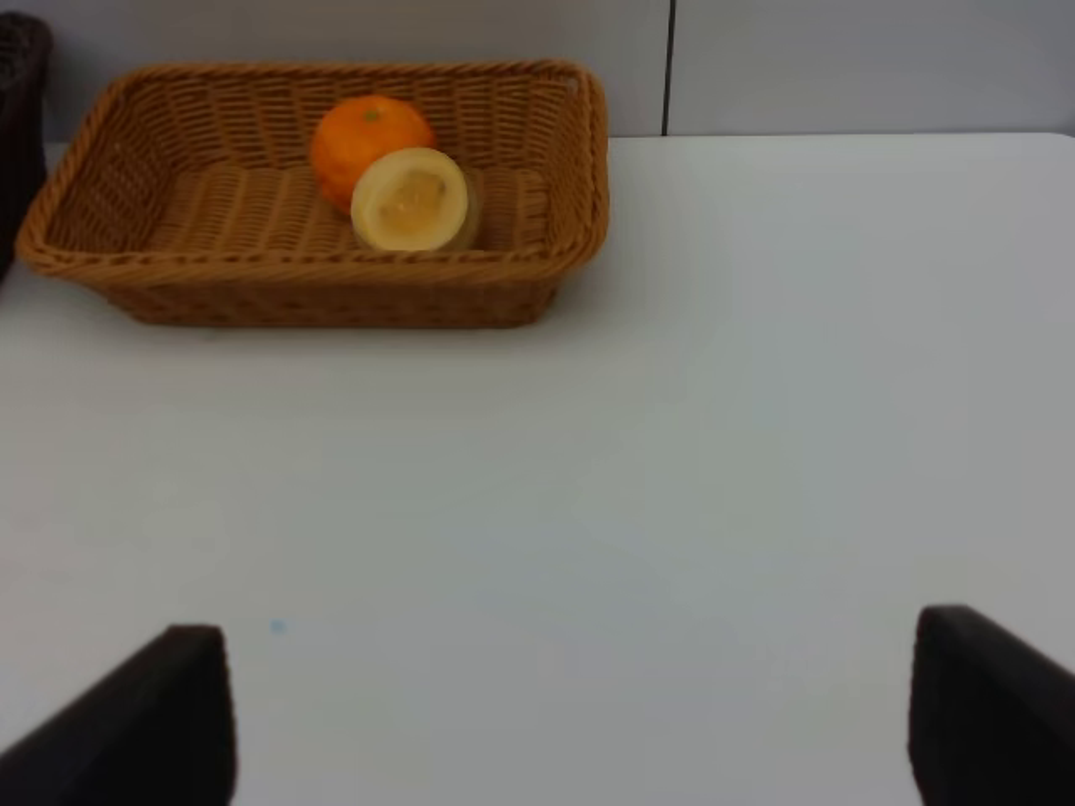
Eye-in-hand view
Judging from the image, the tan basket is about 28.7 centimetres long.
